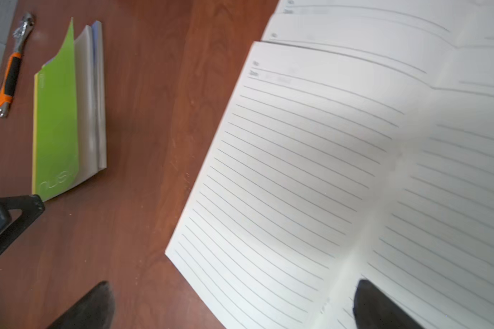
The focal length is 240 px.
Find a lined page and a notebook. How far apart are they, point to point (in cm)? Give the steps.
Lined page: at (302, 155), depth ~ 17.8 cm
Notebook: at (68, 143), depth ~ 31.8 cm
Offset across the image ~ 26.9 cm
Depth offset = 31.8 - 17.8 = 14.0 cm
Total distance = sqrt(offset across the image**2 + depth offset**2) = sqrt(26.9**2 + 14.0**2) = 30.3 cm
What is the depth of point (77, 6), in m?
0.38
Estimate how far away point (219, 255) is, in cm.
19.6
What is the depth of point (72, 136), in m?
0.32
